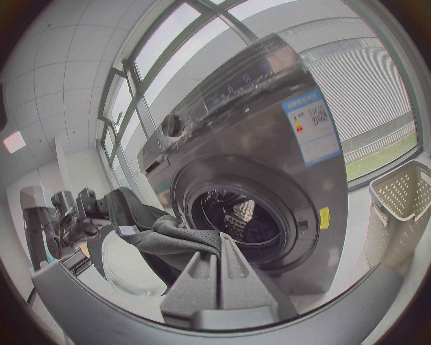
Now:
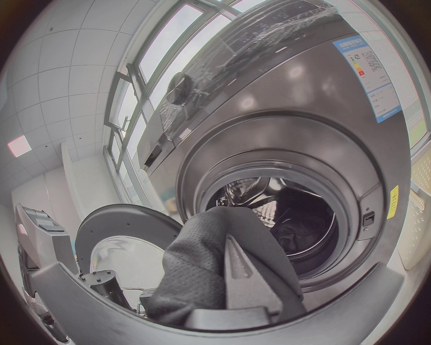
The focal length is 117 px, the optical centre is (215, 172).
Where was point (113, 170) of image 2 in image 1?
[106, 164]
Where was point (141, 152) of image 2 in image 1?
[141, 160]
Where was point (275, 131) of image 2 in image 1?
[231, 166]
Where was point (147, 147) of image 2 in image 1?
[147, 157]
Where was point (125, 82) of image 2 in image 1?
[120, 78]
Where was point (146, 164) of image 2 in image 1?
[146, 170]
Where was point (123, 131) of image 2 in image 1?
[117, 126]
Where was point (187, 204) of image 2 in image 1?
[178, 201]
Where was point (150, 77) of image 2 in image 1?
[145, 75]
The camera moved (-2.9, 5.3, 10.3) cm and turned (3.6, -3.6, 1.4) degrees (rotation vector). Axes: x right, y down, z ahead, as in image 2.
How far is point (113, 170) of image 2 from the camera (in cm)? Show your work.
In image 1: (106, 164)
Lens distortion: too large to triangulate
Depth ≈ 263.1 cm
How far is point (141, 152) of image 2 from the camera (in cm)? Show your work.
In image 1: (141, 160)
Lens distortion: too large to triangulate
Depth ≈ 33.3 cm
